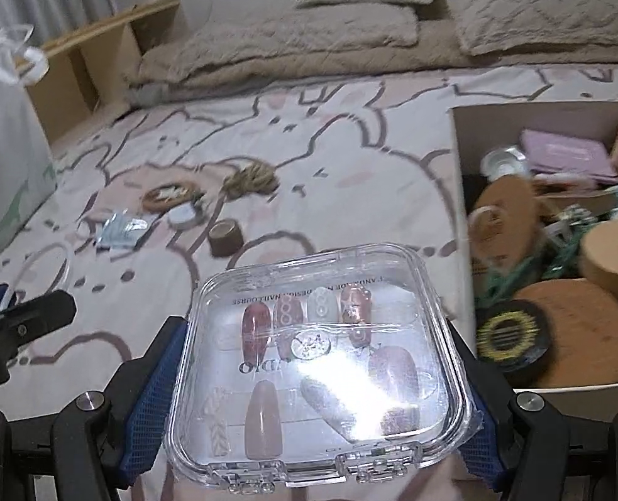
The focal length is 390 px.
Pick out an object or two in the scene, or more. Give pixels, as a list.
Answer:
- open box (464, 165)

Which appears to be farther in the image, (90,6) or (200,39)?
(90,6)

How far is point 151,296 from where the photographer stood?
40.8 cm

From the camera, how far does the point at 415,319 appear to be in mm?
103

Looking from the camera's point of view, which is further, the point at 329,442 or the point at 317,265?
the point at 317,265

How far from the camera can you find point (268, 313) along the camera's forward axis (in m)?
0.114

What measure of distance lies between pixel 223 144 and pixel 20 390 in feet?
1.803

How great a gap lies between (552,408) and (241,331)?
85 mm

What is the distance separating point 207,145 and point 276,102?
0.183 m

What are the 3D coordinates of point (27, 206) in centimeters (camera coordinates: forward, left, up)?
(60.2, 54.2, 7.5)

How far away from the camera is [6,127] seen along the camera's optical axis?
0.526m

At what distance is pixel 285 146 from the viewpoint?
0.630m

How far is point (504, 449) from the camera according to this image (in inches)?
2.51

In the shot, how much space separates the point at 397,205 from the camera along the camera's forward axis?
426mm

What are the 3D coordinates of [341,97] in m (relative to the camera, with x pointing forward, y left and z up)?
(0.704, -0.062, 0.293)

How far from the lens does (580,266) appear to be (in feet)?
0.655

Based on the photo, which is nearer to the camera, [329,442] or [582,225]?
[329,442]
